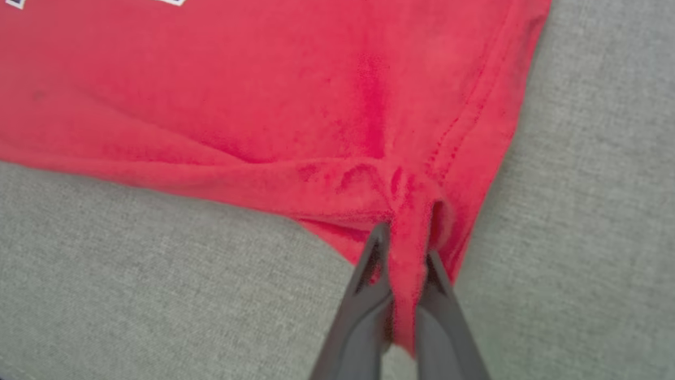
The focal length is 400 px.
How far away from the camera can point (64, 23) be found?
0.201 meters

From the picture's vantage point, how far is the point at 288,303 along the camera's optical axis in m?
0.143

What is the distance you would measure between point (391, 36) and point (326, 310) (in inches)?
4.10

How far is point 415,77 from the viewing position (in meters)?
0.142

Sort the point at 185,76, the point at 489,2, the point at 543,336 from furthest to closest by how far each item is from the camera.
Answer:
the point at 185,76 > the point at 489,2 > the point at 543,336

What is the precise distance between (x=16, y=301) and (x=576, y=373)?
8.56 inches

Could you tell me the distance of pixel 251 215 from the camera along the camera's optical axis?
155 mm

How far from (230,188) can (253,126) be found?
26 millimetres

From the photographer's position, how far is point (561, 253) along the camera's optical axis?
4.95 inches

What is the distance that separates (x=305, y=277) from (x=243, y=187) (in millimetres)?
39

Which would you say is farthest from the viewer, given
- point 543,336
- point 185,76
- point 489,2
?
point 185,76

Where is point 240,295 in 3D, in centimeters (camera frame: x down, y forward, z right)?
(3.9, 14.9, -3.5)

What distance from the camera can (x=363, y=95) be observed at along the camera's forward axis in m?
0.150

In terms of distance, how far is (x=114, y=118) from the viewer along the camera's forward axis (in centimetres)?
17.3

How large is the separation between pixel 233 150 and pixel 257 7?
0.065 m

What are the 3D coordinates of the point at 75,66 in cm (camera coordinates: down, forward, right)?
(-5.4, 19.0, -11.3)

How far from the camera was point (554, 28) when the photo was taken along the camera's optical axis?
0.149 m

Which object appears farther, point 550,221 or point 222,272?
point 222,272

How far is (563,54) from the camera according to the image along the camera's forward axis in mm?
145

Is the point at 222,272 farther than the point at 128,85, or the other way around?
the point at 128,85

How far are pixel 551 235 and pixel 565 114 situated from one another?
0.153 feet

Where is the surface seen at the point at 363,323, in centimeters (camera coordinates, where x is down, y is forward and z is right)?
(2.5, 7.2, 0.5)

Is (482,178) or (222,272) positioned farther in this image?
(222,272)
